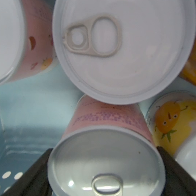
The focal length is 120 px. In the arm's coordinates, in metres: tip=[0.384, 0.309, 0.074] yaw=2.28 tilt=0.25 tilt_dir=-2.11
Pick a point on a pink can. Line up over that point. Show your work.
Pink can: pixel (105, 159)
Where the gripper would land: (104, 154)
Error right in the picture ~ 0.002 m
Error up in the picture ~ 0.015 m (measured parallel to the ground, though from here the point appears below the landing spot)
Picture right, in the arm's axes = (cos(yaw), sin(yaw)) = (cos(2.28), sin(2.28)) = (-0.651, 0.759)
Picture up, in the arm's axes = (-sin(yaw), cos(yaw)) = (-0.759, -0.651)
Move = error right * picture right + error up * picture up = 0.002 * (-0.651, 0.759) + 0.015 * (-0.759, -0.651) = (-0.013, -0.008) m
New position = tip + move = (0.384, 0.309) + (-0.013, -0.008) = (0.371, 0.301) m
Distance to move = sqrt((-0.013)**2 + (-0.008)**2) = 0.015 m
Lined up already (within 0.02 m)? 0.015 < 0.02, so yes
